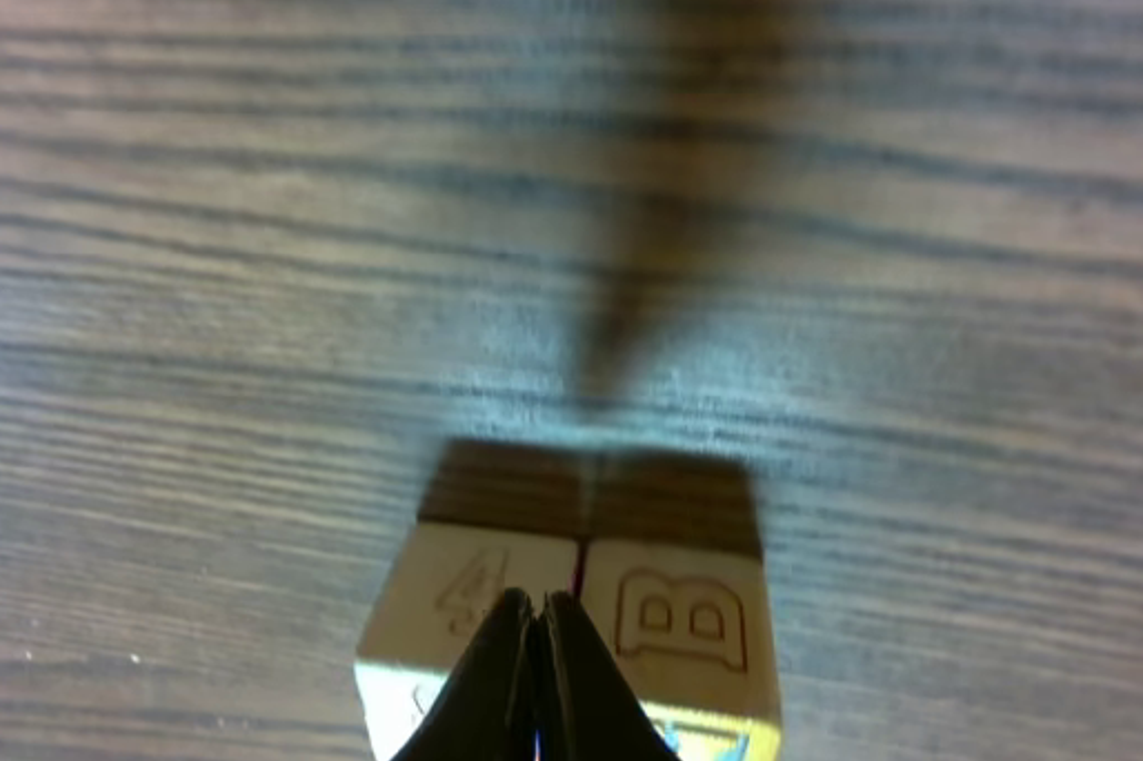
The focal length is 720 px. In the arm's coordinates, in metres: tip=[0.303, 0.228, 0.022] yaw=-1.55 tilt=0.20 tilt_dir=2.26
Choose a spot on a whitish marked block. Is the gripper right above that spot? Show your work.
Whitish marked block: pixel (459, 561)
Where the gripper would land: (561, 487)
Error right in the image ≈ -0.015 m
Error up in the image ≈ -0.011 m
Image right, in the arm's axes = (cos(yaw), sin(yaw)) = (cos(-1.55), sin(-1.55)) = (0.021, -1.000)
Image up, in the arm's axes = (-sin(yaw), cos(yaw)) = (1.000, 0.021)
Move = error right * image right + error up * image up = -0.015 * (0.021, -1.000) + (-0.011) * (1.000, 0.021) = (-0.011, 0.015) m
Goal = tip + move = (0.303, 0.228) + (-0.011, 0.015) = (0.292, 0.243) m
Length of the move = sqrt((-0.011)^2 + 0.015^2) = 0.019 m
Lined up (within 0.02 m)? 0.019 < 0.02, so yes
